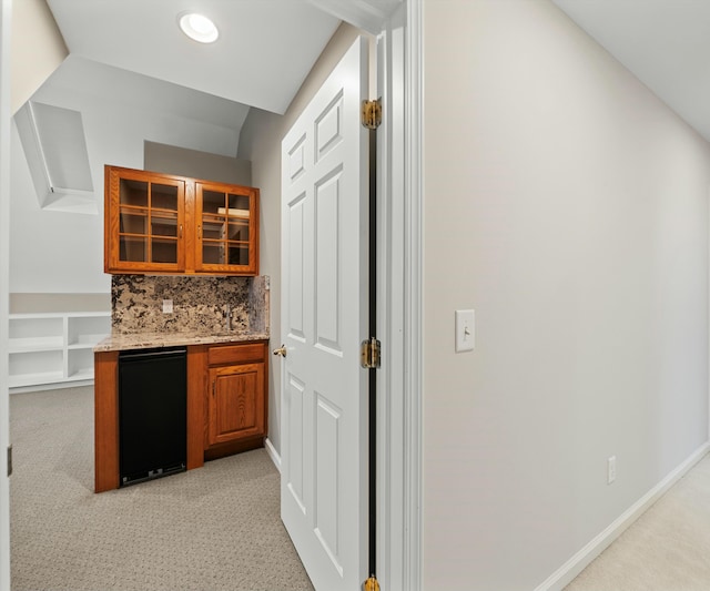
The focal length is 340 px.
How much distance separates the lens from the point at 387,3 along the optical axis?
100cm

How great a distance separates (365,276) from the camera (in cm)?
113

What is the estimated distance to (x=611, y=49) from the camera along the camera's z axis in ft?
5.27

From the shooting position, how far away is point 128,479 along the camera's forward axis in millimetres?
2176

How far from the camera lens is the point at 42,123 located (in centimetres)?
331

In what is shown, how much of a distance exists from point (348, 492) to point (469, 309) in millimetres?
769

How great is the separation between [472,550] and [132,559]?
1.56 metres

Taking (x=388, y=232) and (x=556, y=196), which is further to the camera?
(x=556, y=196)

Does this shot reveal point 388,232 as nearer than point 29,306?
Yes

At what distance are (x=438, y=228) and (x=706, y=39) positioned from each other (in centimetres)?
177

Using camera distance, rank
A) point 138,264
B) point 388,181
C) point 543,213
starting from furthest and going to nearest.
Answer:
point 138,264
point 543,213
point 388,181

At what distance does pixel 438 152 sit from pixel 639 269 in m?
1.54

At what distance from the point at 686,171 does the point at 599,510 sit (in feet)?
7.25

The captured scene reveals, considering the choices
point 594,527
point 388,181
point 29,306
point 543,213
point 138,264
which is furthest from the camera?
point 29,306

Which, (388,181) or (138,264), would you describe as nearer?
(388,181)

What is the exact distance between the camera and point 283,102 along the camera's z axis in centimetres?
232

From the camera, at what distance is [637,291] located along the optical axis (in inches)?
72.2

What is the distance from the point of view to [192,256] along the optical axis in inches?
106

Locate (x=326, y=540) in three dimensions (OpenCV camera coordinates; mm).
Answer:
(-115, 993, 1372)

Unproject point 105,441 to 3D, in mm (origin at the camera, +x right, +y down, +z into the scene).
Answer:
(-1560, 917, 2121)

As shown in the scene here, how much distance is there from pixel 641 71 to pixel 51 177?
5.34 m

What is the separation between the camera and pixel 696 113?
7.08 feet

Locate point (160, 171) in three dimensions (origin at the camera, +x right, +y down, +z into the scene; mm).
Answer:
(-1744, -1113, 3033)
